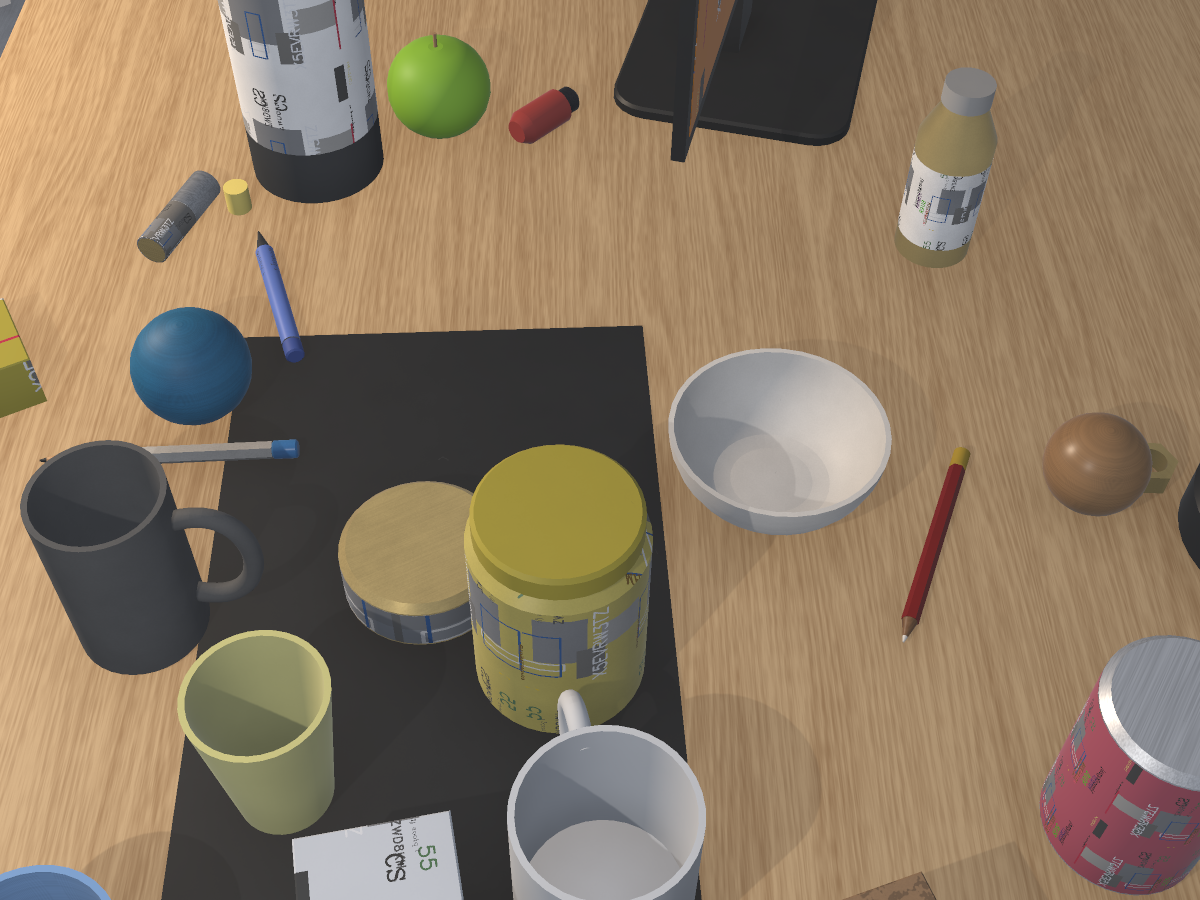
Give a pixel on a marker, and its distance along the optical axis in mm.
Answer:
(279,301), 886 mm

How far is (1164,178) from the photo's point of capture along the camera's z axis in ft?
3.262

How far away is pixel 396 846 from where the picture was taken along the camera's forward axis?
594 millimetres

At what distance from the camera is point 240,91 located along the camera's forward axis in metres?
0.921

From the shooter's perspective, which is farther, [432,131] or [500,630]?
[432,131]

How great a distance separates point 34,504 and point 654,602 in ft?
1.014

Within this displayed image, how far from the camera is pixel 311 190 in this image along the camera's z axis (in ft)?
3.143

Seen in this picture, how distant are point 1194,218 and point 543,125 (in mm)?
441

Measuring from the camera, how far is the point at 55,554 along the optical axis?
65.4cm

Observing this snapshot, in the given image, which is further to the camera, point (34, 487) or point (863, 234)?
point (863, 234)

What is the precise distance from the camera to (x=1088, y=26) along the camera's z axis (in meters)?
1.110

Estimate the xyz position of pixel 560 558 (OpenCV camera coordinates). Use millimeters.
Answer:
(-17, 46, 621)

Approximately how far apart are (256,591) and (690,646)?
0.752 ft

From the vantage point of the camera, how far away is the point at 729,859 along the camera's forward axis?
673 mm

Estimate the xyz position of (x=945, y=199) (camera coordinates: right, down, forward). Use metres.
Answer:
(0.212, -0.154, 0.890)

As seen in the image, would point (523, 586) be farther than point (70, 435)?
No

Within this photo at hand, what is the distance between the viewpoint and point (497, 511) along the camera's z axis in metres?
0.637

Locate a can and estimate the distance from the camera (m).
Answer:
(1132, 772), 0.595 m

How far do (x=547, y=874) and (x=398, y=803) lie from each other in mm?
80
